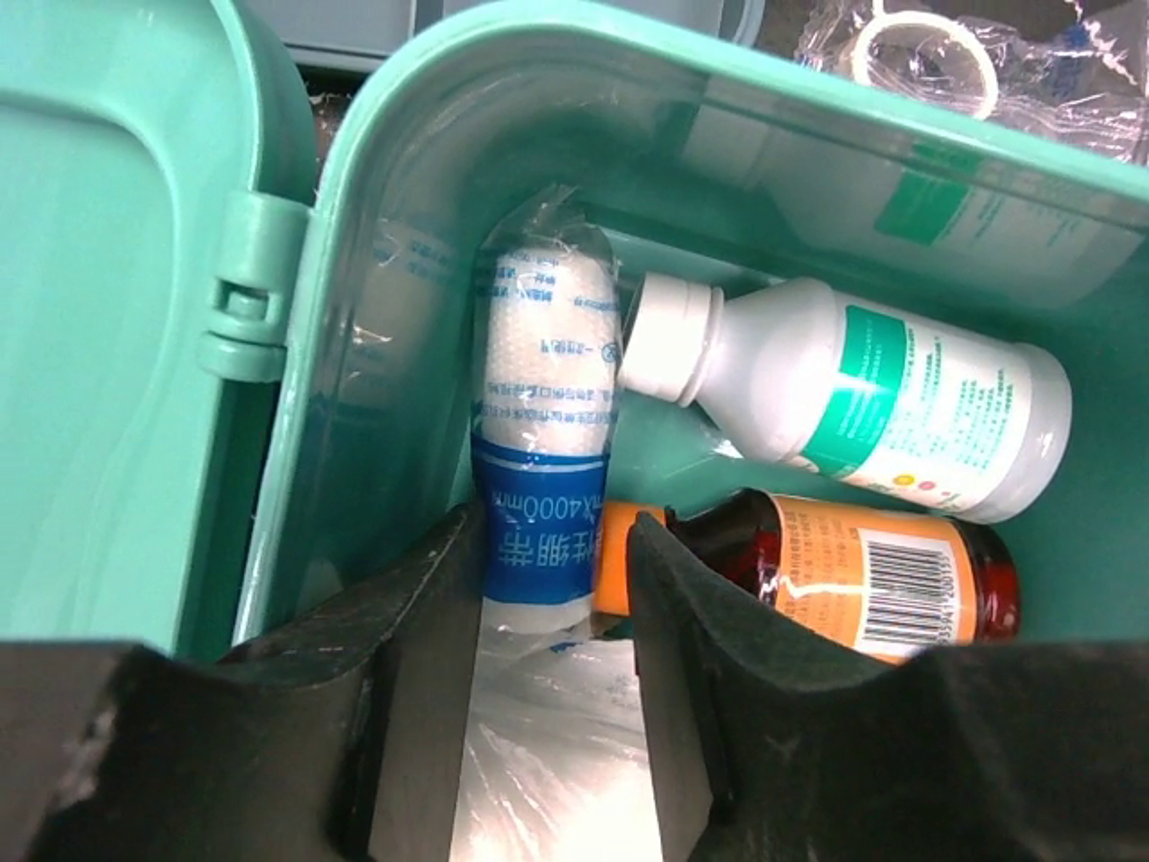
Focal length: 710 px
**Toward the kit: must the brown bottle @ 844,575 shift left or right in the frame?**
left

**The white bottle @ 864,404 narrower than 5.6 centimeters? Return a boolean.**
true

**I need the white bottle @ 864,404 at the kit. Do I move it left or right in the picture?**
left

**Camera-relative depth: does the wrapped bandage roll move closer or farther to get to the kit?**
closer

**From the camera's view, to reach the brown bottle @ 844,575, which way must the wrapped bandage roll travel horizontally?**
right

